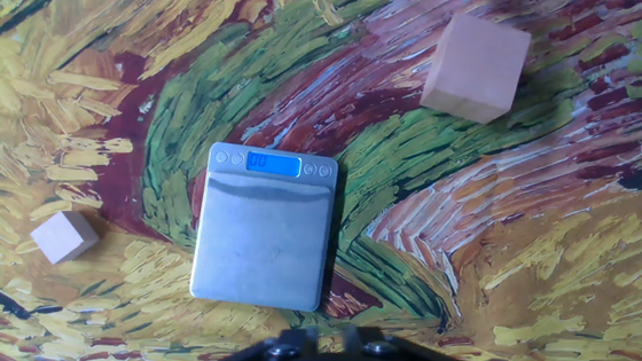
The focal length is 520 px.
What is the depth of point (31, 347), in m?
0.420
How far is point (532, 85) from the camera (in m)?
0.436
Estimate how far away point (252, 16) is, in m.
0.434
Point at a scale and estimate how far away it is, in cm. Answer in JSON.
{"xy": [269, 187], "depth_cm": 41.7}
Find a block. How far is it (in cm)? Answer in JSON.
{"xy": [480, 53], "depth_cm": 37.7}
